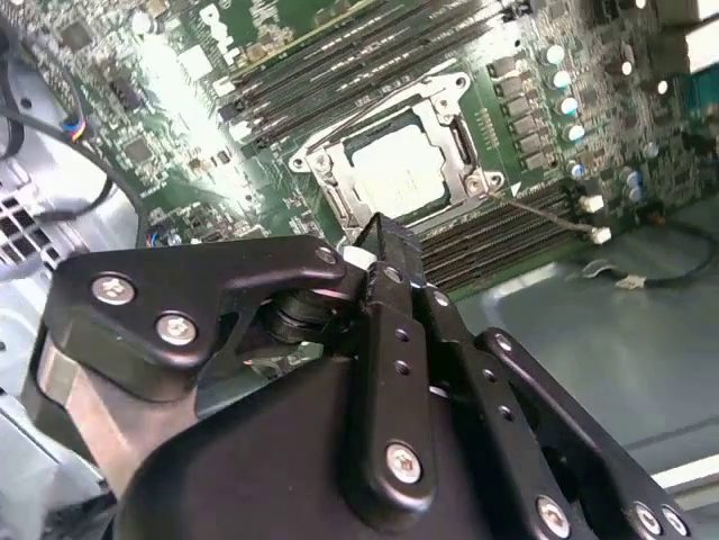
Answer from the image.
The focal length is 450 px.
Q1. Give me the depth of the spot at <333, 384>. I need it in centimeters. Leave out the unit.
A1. 8.3

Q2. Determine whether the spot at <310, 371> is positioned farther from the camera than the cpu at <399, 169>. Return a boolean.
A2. false

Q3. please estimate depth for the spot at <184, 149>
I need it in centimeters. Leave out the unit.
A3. 24.2

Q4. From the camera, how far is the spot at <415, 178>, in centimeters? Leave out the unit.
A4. 24.2

